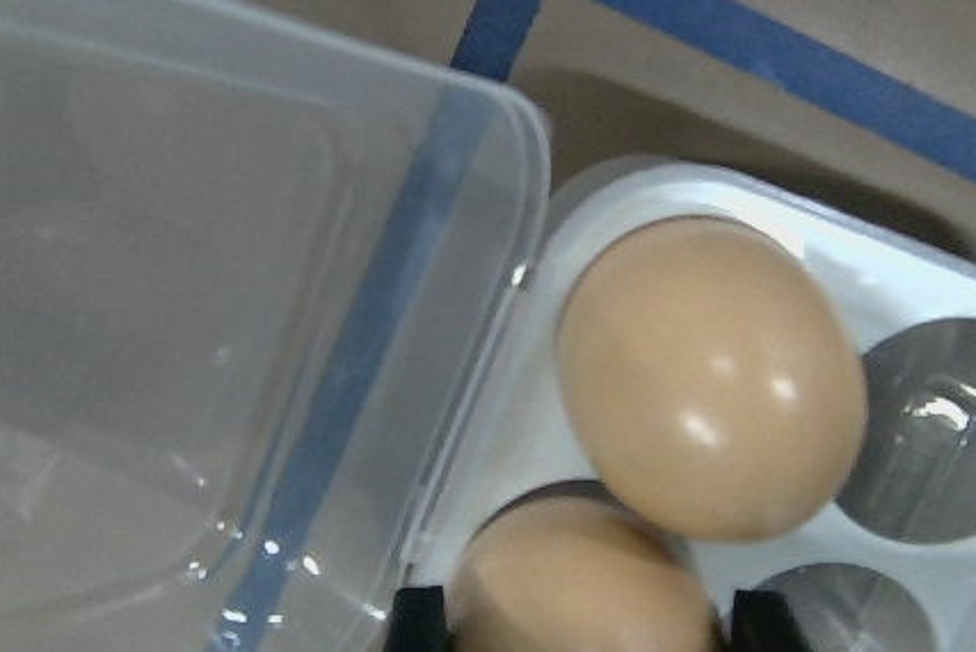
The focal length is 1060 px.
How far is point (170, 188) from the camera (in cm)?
17.4
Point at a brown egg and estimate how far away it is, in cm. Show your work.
Position in the image: (709, 362)
Edges: (636, 231), (785, 530)
Span in pixels = √((785 − 636)² + (530 − 231)²) = 334 px
Actual span ≈ 4.6 cm
Distance from the camera = focal length × actual span ÷ span in pixels = 1060 × 4.6 ÷ 334 = 14.6 cm
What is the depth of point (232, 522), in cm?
19.1
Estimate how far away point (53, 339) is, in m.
0.180
